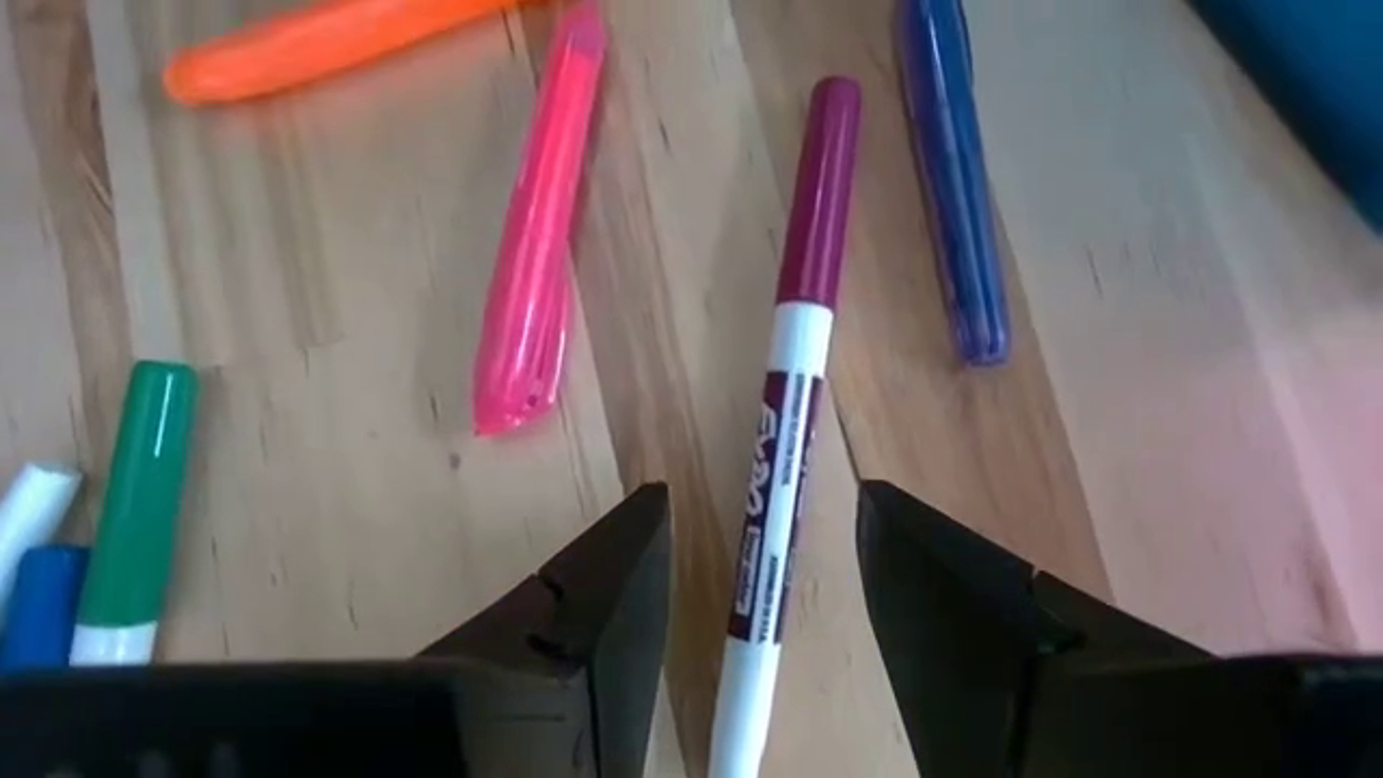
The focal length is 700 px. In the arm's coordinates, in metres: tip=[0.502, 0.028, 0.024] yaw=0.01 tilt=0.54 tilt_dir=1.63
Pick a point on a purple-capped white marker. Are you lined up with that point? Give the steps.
Purple-capped white marker: pixel (783, 390)
Spot straight below the gripper: (767, 508)
Offset right in the image: about 0.003 m
Offset up in the image: about 0.022 m
Image right, in the arm's axes = (cos(yaw), sin(yaw)) = (cos(0.01), sin(0.01)) = (1.000, 0.010)
Image up, in the arm's axes = (-sin(yaw), cos(yaw)) = (-0.010, 1.000)
Move = offset right * image right + offset up * image up = 0.003 * (1.000, 0.010) + 0.022 * (-0.010, 1.000) = (0.003, 0.022) m
New position = tip + move = (0.502, 0.028) + (0.003, 0.022) = (0.505, 0.050) m
Distance to move = sqrt(0.003^2 + 0.022^2) = 0.022 m
Lined up (within 0.02 m)? 0.022 >= 0.02, so no
